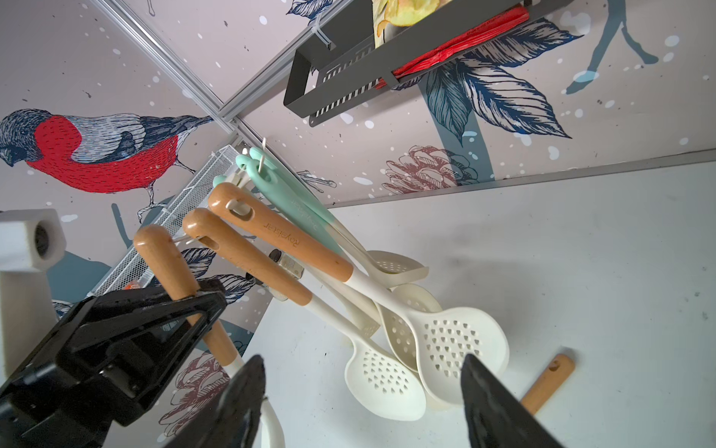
For this image, is pixel (126,299) less than 94 mm away from the camera?
Answer:
no
Distance of pixel (218,40) from the lens? In mm, please.
Answer:
approx. 588 mm
checking depth order, pixel (420,54) or pixel (546,158) nearer the camera?
Answer:
pixel (420,54)
In this picture, how far from the camera is pixel (204,105)? In mm, please.
Answer:
approx. 728 mm
distance camera pixel (471,370)
In mm, please.
Answer:
approx. 88 mm
How far off is pixel (218,40) from pixel (471,370)? In mm, please.
Answer:
approx. 759 mm
depth of pixel (608,318)
In mm, please.
Answer:
approx. 335 mm
Not the pixel distance, the real one: how far is pixel (608,318) from pixel (420,54)? In mm, please.
Answer:
approx. 396 mm
